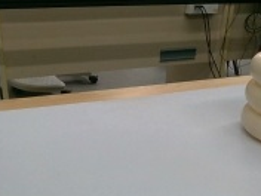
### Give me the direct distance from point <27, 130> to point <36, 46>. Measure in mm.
1124 millimetres.

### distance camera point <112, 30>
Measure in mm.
1532 millimetres.

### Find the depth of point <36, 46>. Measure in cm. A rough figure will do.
144 centimetres.

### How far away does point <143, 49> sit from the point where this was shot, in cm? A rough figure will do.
164 centimetres.

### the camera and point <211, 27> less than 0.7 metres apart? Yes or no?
No.

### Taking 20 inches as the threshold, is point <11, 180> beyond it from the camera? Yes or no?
No.

